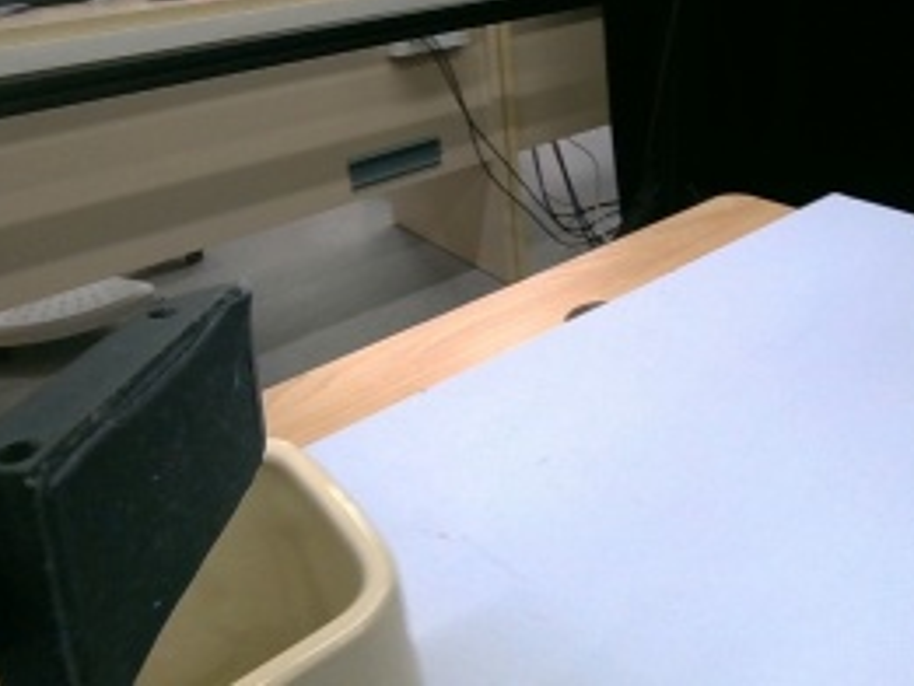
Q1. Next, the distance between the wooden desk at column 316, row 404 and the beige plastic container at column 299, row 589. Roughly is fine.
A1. Roughly 23 centimetres.

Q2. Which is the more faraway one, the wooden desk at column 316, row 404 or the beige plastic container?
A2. The wooden desk.

